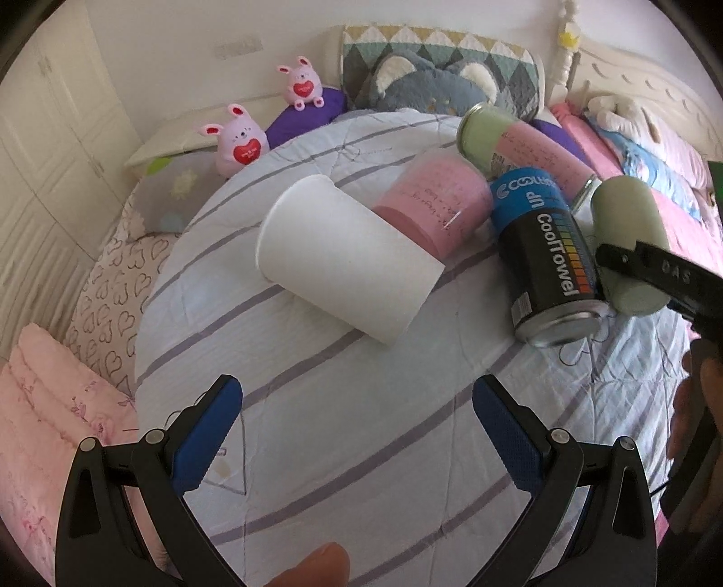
<question>width of the white paper cup seen at x=322, y=245?</question>
<answer>5.7 cm</answer>
<question>Find the depth of the white paper cup seen at x=322, y=245.</question>
<answer>13.0 cm</answer>
<question>For this image, determine the depth of the pink cup seen at x=440, y=200.</question>
<answer>15.0 cm</answer>
<question>Tell me the distance from the viewpoint to the CoolTowel can seen at x=543, y=249.</question>
<answer>12.7 cm</answer>
